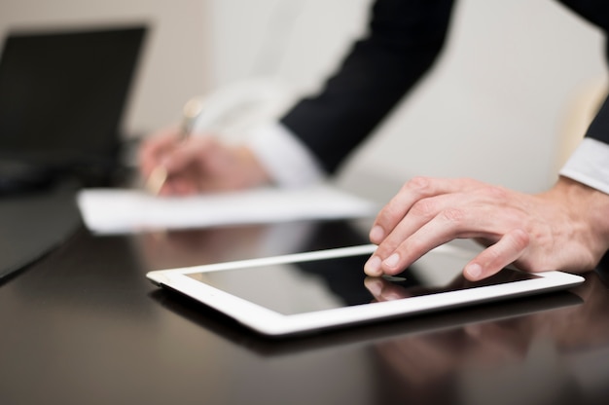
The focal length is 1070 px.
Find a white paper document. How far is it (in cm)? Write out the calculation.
Position in the image: (214, 208)
Edge pixels: (83, 211), (375, 205)
Apparent span = √((375 - 83)² + (211 - 205)²) = 292 px
Physical span ≈ 30.5 cm
Depth = focal length · physical span / apparent span = 1070 · 30.5 / 292 = 111.8 cm
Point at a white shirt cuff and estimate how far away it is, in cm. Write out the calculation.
Position in the image: (284, 156)
Edge pixels: (252, 130), (318, 181)
Apparent span = √((318 - 252)² + (181 - 130)²) = 83 px
Physical span ≈ 10.2 cm
Depth = focal length · physical span / apparent span = 1070 · 10.2 / 83 = 131.5 cm
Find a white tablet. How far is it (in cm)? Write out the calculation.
Position in the image: (345, 288)
Edge pixels: (156, 282), (582, 279)
Apparent span = √((582 - 156)² + (282 - 279)²) = 426 px
Physical span ≈ 28.1 cm
Depth = focal length · physical span / apparent span = 1070 · 28.1 / 426 = 70.6 cm
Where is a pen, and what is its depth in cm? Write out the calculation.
Position in the image: (184, 134)
Edge pixels: (150, 192), (199, 98)
Apparent span = √((199 - 150)² + (192 - 98)²) = 106 px
Physical span ≈ 12.8 cm
Depth = focal length · physical span / apparent span = 1070 · 12.8 / 106 = 129.2 cm
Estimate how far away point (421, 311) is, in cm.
66.9
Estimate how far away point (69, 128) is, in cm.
146.8
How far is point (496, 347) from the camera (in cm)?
63.3
